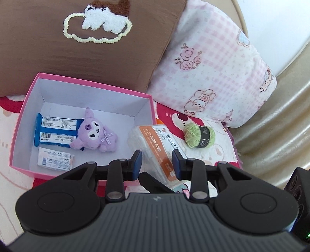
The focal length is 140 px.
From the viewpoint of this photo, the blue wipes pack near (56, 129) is 27.6 cm away.
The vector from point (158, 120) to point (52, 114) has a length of 30.6 cm.
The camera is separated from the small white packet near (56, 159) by 24.7 cm.
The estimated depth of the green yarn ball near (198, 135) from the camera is 44.9 cm.
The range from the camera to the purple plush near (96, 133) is 30.7 cm.
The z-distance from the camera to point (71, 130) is 30.0 cm.
